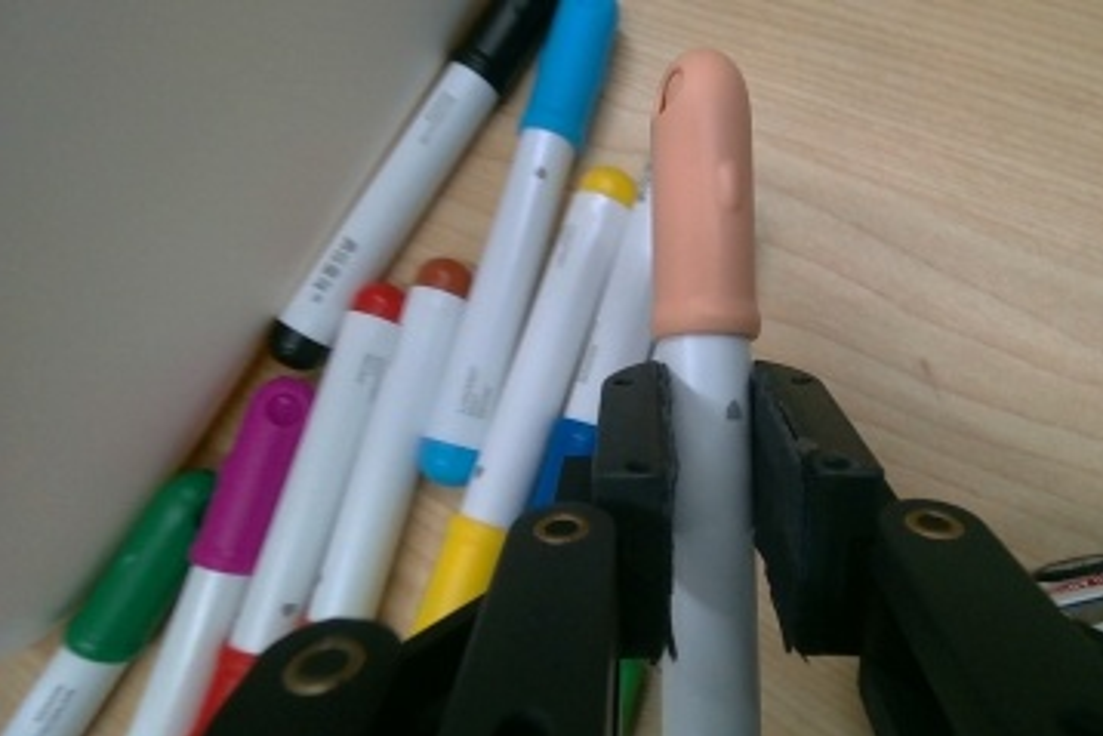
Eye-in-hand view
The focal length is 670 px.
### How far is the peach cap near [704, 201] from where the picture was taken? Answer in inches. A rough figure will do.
It's about 4 in away.

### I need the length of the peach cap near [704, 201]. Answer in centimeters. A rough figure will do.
close to 4 cm

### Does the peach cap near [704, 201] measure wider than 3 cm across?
no

